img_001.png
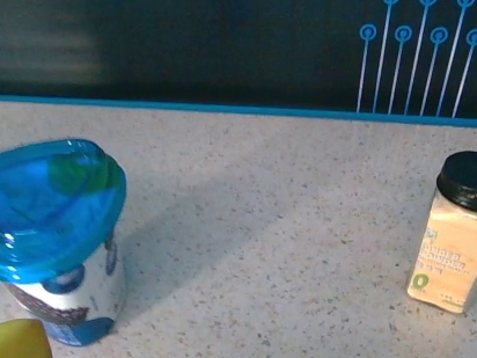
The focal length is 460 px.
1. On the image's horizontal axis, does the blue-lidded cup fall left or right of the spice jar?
Left.
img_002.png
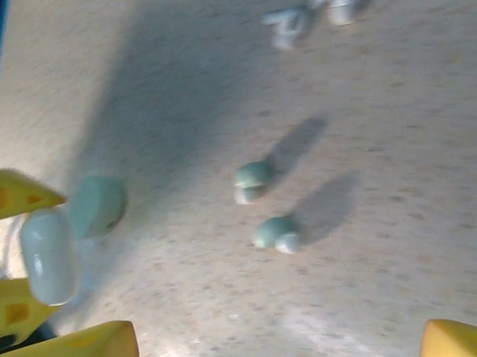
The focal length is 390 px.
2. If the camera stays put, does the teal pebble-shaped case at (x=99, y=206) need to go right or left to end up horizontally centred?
Right.
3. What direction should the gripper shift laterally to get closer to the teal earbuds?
Left.
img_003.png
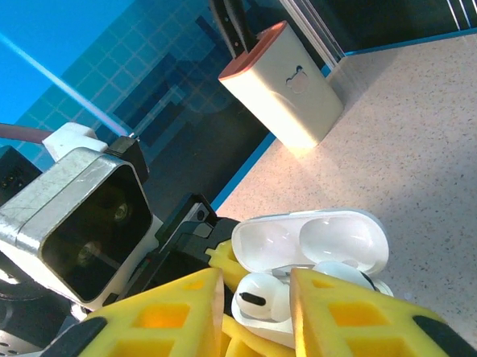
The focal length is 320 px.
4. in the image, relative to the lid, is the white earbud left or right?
Left.
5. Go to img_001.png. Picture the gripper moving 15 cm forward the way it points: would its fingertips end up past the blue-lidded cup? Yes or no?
Yes.
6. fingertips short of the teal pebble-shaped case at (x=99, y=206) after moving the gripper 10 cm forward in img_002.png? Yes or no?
Yes.
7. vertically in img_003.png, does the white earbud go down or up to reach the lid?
Up.
